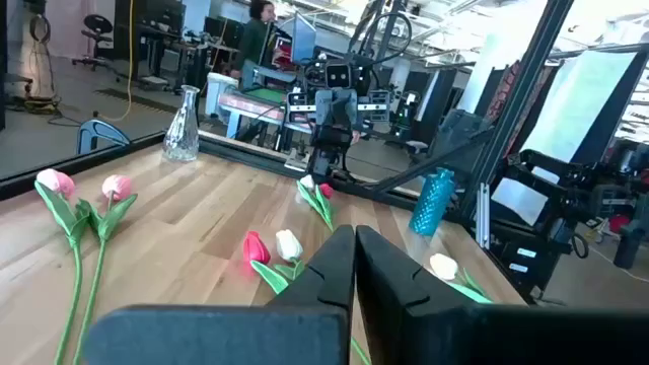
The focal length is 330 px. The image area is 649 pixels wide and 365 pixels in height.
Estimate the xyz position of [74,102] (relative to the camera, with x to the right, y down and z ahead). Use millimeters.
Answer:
(-2824, -924, 3635)

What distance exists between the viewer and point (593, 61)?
7.980ft

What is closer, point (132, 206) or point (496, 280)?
point (132, 206)

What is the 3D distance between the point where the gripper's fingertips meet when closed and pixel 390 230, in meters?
0.545

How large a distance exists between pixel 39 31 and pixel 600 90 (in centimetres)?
527.6

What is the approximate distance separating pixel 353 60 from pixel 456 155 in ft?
1.049

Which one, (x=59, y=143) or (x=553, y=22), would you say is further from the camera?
(x=59, y=143)

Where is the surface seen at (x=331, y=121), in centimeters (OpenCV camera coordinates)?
(0.8, -11.5, 58.8)

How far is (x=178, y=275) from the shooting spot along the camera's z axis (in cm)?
35.4

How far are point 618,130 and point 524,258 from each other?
1.884 m

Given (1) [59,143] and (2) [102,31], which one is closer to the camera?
(1) [59,143]

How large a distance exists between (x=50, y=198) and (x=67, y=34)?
5840 millimetres

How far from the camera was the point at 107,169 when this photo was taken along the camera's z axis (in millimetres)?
537

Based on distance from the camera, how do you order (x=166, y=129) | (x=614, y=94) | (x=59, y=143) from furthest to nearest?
(x=59, y=143) > (x=614, y=94) > (x=166, y=129)

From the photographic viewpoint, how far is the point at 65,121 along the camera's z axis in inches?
122.05

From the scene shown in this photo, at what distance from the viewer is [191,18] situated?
4887mm

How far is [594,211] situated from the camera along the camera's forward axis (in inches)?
28.77

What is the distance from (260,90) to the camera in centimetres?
203.7

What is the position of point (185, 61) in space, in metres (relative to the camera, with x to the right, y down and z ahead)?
(-2.210, -1.935, 5.089)

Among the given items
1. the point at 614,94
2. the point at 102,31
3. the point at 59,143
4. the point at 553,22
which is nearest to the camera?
the point at 553,22

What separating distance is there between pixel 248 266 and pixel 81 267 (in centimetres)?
17.0

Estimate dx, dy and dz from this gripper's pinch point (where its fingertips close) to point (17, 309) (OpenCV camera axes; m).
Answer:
(-0.260, 0.082, 0.154)

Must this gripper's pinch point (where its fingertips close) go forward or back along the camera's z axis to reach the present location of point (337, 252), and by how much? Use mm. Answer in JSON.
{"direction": "back", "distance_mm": 28}

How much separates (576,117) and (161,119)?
13.865ft

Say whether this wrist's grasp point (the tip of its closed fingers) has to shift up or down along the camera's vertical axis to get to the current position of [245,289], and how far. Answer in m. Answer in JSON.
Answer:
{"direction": "down", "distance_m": 0.097}

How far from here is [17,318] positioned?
0.256 metres

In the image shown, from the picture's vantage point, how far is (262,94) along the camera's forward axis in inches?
76.95
